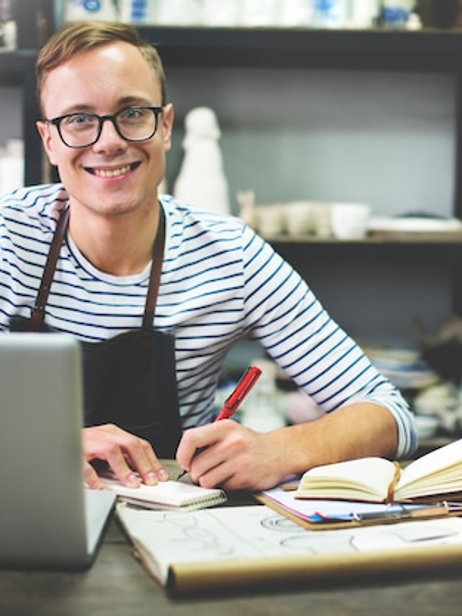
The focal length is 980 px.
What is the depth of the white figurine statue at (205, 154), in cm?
259.8
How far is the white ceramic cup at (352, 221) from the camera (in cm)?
253.5
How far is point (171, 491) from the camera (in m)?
1.21
